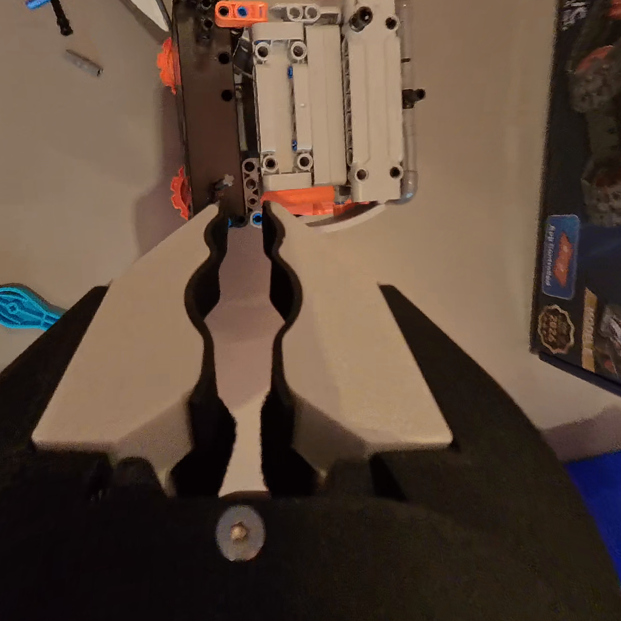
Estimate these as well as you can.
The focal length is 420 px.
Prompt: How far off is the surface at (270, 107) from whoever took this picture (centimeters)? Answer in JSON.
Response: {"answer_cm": 17.2}

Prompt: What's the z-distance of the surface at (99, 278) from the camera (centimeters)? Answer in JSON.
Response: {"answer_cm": 26.3}

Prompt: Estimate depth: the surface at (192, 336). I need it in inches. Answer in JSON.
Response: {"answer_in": 3.2}

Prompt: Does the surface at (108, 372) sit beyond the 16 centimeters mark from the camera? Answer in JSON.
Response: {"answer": false}

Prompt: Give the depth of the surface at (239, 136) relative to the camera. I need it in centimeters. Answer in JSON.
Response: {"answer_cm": 18.0}

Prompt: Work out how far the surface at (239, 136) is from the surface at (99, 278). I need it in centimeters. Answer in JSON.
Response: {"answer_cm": 15.1}

